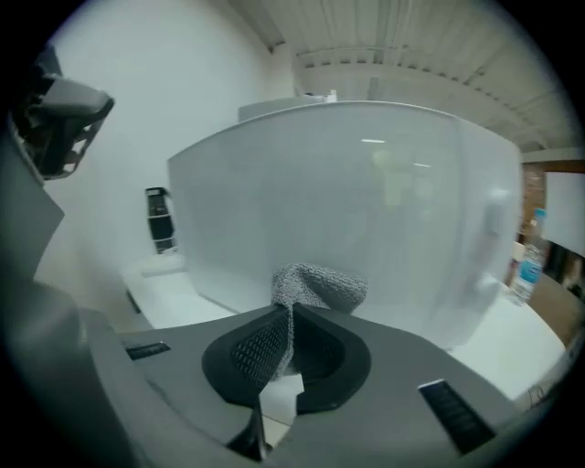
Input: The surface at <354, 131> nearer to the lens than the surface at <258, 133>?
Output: Yes.
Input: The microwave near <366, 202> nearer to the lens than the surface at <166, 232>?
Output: Yes.
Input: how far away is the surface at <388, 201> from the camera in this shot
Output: Estimated at 9.3 cm.
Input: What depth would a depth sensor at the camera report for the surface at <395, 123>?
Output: Somewhere near 7.0 cm.
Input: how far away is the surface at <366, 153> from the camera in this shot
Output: Maybe 8.5 cm.
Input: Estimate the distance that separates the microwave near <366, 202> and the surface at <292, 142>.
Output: About 7.7 cm apart.
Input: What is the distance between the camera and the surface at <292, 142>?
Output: Estimated at 10.1 cm.
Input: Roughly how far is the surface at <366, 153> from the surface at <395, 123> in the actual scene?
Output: My estimate is 3.3 cm.
